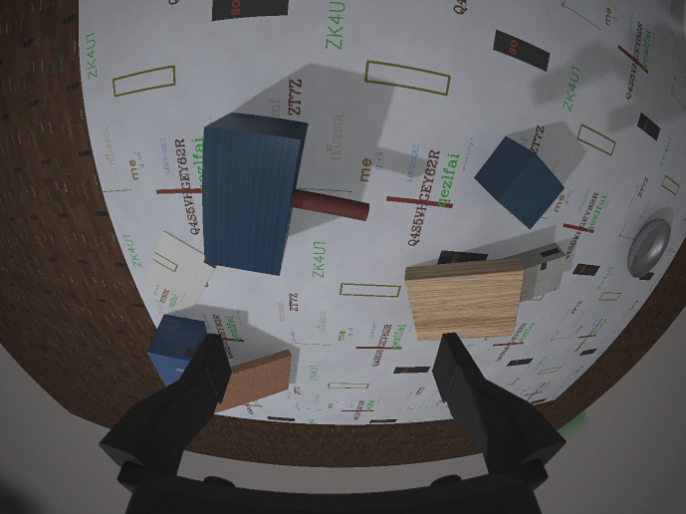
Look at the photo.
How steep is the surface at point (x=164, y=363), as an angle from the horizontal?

0°

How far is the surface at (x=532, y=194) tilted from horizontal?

0°

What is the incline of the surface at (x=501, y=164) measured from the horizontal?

90°

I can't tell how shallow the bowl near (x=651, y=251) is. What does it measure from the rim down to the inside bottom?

16 mm

